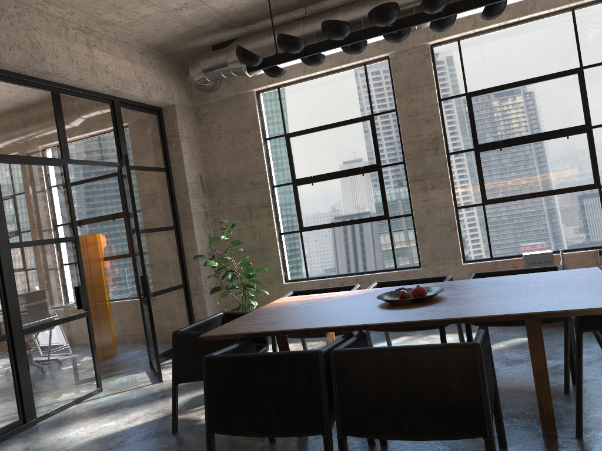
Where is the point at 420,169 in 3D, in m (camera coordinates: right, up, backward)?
(1.38, 0.65, -6.02)

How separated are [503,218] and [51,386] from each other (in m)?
4.87

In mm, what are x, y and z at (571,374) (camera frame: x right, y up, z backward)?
(1831, -1010, -3533)

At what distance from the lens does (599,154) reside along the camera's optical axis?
17.7 feet

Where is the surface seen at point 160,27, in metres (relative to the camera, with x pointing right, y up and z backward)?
(-1.59, 2.24, -5.89)

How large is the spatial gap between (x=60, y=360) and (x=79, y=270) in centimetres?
88

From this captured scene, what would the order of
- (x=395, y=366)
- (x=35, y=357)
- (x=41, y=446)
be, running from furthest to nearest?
(x=35, y=357)
(x=41, y=446)
(x=395, y=366)

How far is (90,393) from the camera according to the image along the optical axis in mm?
5072

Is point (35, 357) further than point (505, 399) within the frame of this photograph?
Yes

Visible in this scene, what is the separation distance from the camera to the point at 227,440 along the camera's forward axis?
11.4 feet

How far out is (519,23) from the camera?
220 inches

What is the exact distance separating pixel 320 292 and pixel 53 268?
2510mm

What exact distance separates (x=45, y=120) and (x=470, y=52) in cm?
452

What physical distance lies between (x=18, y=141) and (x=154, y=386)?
262cm

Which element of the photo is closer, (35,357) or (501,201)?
(35,357)

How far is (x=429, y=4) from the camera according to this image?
9.92ft

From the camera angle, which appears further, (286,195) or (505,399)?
(286,195)

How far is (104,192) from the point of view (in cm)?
785

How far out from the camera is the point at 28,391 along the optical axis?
443cm

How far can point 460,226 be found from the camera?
19.5 feet

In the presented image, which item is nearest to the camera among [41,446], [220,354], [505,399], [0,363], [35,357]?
[220,354]

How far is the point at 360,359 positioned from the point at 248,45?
4.48m

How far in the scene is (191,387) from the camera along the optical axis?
15.9ft
